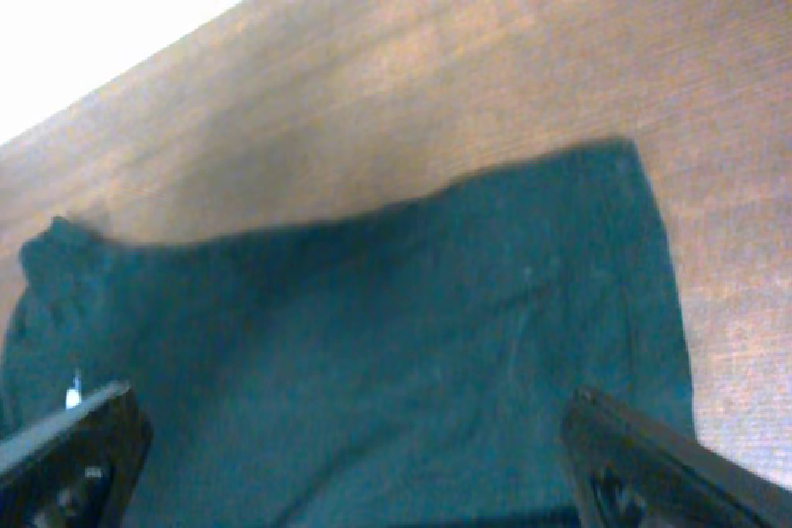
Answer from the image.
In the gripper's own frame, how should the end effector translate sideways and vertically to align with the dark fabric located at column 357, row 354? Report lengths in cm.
0.3 cm right and 10.4 cm down.
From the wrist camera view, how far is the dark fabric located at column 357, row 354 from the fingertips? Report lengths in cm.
Roughly 20.3 cm.
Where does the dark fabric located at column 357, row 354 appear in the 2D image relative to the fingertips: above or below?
Above.
